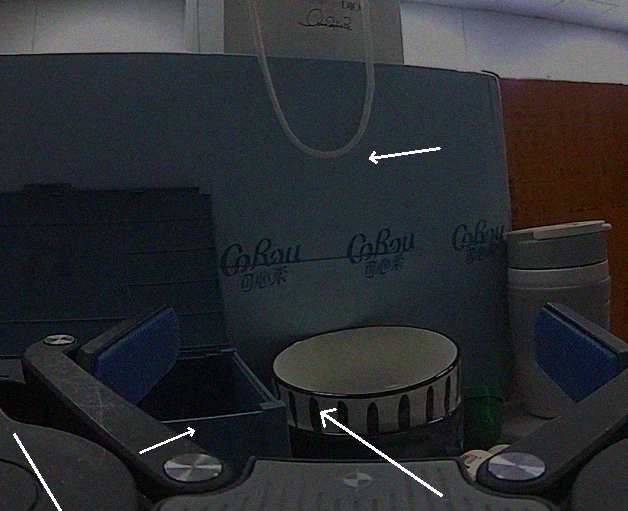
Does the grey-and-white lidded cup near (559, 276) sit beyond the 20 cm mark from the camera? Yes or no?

yes

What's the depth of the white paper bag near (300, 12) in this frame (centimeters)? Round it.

38 cm

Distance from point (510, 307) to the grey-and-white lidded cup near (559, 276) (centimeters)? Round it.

5 cm

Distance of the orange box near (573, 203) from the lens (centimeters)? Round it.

48 cm

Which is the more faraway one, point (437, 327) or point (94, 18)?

point (94, 18)

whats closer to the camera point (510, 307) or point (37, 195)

point (37, 195)

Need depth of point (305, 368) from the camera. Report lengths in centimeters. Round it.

32 cm

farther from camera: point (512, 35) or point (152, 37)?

point (512, 35)

